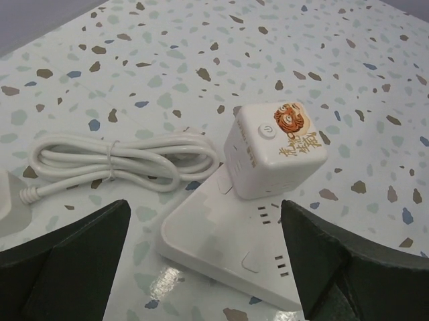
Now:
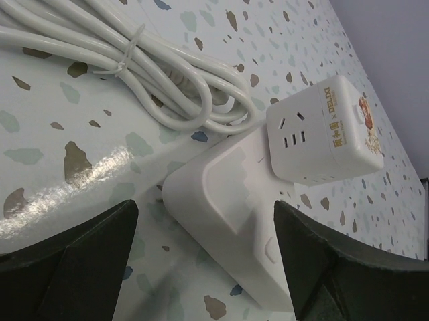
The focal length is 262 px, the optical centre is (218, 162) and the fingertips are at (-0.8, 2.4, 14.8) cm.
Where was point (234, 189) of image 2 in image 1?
[197, 227]
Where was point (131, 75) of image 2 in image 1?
[123, 172]
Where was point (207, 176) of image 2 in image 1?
[165, 228]
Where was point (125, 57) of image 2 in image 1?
[111, 165]
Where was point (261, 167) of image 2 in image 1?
[230, 196]
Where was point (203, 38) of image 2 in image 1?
[180, 107]
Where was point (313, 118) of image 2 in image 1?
[239, 147]
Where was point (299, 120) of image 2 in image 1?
[235, 151]
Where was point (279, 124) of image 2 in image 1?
[229, 158]
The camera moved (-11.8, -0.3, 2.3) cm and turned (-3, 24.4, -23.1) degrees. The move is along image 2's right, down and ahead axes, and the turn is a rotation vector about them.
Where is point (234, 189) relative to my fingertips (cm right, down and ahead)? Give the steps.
In image 1: (197, 227)
Lens distortion: small
Corrected for the turn = (197, 227) rotated by (3, -24.4, 23.1) degrees = (51, 182)
Disparity in x = 51 - 234 = -183 px
Pixels from centre = 51 - 218 = -167 px
Depth = (focal length * move right - pixels from centre * move ahead) / disparity = (262 * (-11.8) - (-167) * 2.3) / (-183) = (-3091.6 - (-384.1)) / (-183) = -2707.5 / (-183) = 14.8 cm
Right of the camera = (x - centre x) * depth / focal length = (234 - 218) * 14.8 / 262 = 0.9 cm
Down from the camera = (y - centre y) * depth / focal length = (189 - 162) * 14.8 / 262 = 1.5 cm
From the fingertips = (right, down, depth) - fingertips = (0.9, 1.5, 14.8) - (-0.8, 2.4, 14.8) = (1.7, -0.9, 0.0) cm
Between the fingers? maybe
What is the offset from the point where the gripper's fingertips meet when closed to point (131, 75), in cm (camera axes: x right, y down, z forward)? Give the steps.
In image 1: (123, 172)
Lens distortion: small
Corrected for the turn = (123, 172) rotated by (3, -24.4, 23.1) degrees = (-26, 82)
Disparity in x = -26 - 131 = -157 px
Pixels from centre = -26 - 218 = -244 px
Depth = (focal length * move right - pixels from centre * move ahead) / disparity = (262 * (-11.8) - (-244) * 2.3) / (-157) = (-3091.6 - (-561.2)) / (-157) = -2530.4 / (-157) = 16.1 cm
Right of the camera = (x - centre x) * depth / focal length = (131 - 218) * 16.1 / 262 = -5.3 cm
Down from the camera = (y - centre y) * depth / focal length = (75 - 162) * 16.1 / 262 = -5.3 cm
From the fingertips = (right, down, depth) - fingertips = (-5.3, -5.3, 16.1) - (-0.8, 2.4, 14.8) = (-4.5, -7.7, 1.3) cm
Between the fingers? no
